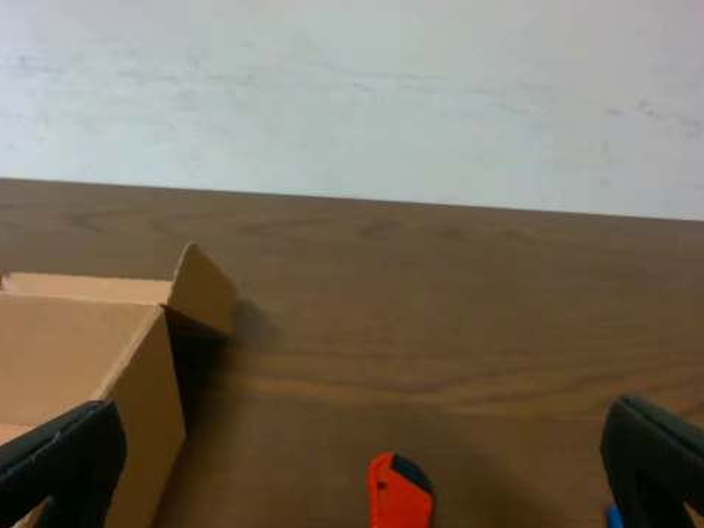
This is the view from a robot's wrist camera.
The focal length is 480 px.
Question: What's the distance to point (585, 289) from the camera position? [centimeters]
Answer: 46.1 centimeters

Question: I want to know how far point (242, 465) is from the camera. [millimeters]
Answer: 278 millimeters

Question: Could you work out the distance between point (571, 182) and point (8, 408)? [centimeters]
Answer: 60.2 centimeters

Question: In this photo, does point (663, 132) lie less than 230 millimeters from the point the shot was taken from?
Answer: no

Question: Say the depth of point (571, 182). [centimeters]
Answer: 59.3 centimeters

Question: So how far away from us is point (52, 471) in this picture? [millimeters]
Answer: 73 millimeters

